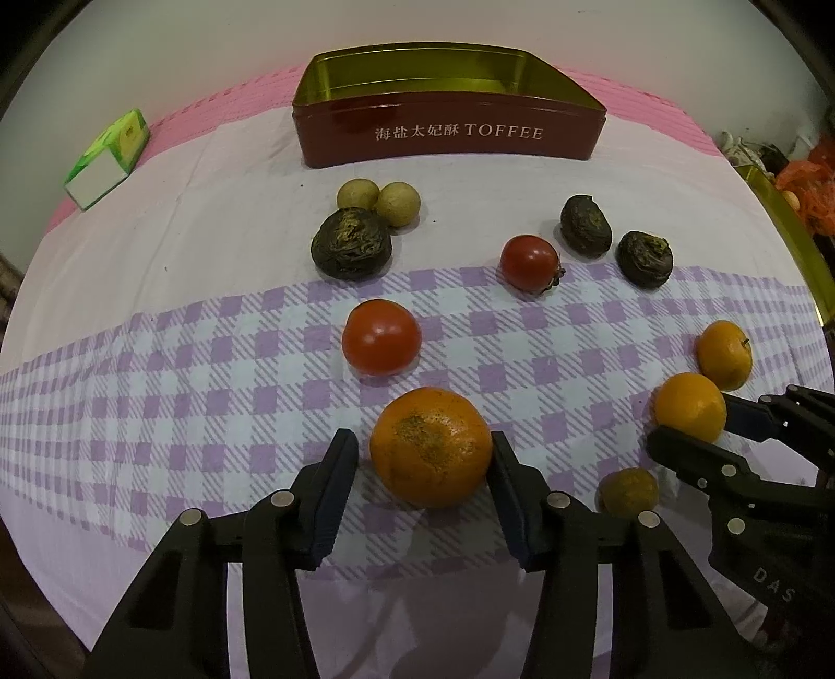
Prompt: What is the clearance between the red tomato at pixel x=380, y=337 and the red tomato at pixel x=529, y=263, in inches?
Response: 2.0 inches

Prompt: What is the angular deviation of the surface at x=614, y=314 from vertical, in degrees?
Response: 90 deg

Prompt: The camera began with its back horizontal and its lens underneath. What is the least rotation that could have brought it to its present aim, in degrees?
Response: 24 deg

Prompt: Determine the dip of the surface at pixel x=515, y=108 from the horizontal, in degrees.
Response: 89 deg

